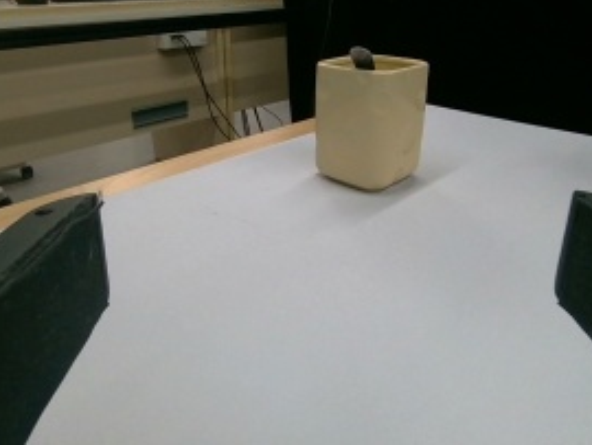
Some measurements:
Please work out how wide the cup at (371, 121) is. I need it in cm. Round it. roughly 10 cm
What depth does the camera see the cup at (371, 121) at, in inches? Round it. About 16 in from the camera.
